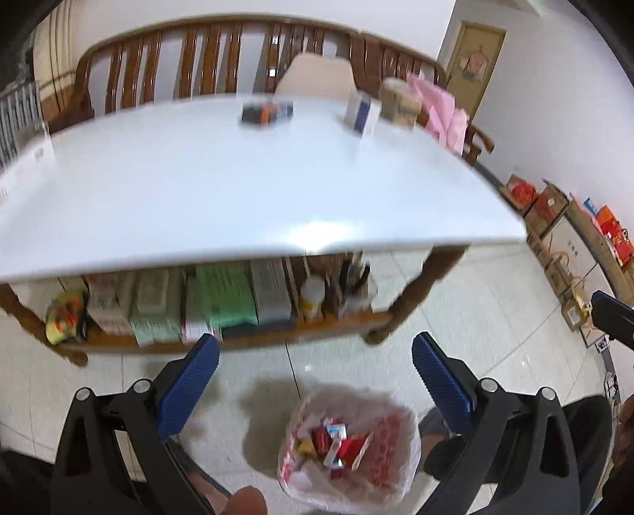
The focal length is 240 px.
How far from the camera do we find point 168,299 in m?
0.400

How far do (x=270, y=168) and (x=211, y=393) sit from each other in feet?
1.817

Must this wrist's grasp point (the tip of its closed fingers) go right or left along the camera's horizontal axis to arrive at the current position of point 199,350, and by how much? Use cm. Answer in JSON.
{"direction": "left", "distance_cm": 4.9}

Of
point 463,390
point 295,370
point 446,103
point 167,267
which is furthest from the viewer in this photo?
point 446,103

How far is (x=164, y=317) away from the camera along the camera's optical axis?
1.239ft

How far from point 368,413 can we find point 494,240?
39.4cm

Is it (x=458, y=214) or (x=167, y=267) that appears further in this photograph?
(x=458, y=214)

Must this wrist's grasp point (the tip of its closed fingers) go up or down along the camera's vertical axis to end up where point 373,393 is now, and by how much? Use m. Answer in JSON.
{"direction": "down", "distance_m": 0.196}

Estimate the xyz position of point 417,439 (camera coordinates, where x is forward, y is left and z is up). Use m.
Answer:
(0.330, -0.185, -0.312)

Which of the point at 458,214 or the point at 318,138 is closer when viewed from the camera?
the point at 458,214

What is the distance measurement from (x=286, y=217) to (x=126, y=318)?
1.291ft

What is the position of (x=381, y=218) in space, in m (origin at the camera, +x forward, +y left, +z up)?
(0.210, -0.060, 0.043)

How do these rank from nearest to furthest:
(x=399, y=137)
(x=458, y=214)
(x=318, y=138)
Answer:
(x=458, y=214) → (x=318, y=138) → (x=399, y=137)

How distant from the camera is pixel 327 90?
37.65 inches

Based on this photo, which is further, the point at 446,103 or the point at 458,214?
the point at 446,103

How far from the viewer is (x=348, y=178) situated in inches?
9.55

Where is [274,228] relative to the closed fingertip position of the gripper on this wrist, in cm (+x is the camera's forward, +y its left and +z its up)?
(4.8, 3.0, 6.3)

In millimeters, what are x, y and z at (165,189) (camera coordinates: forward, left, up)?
(187, 138, 71)

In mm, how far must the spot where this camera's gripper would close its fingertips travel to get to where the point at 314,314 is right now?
389

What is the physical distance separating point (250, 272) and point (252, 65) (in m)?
1.235

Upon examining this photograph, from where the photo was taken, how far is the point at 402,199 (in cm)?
23.8

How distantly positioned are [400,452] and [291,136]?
1.832 ft

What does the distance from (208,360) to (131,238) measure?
0.408 ft

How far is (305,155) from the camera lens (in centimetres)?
26.1

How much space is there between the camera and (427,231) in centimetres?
21.7

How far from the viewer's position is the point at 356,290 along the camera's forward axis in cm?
50.8

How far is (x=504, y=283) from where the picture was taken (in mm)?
1008
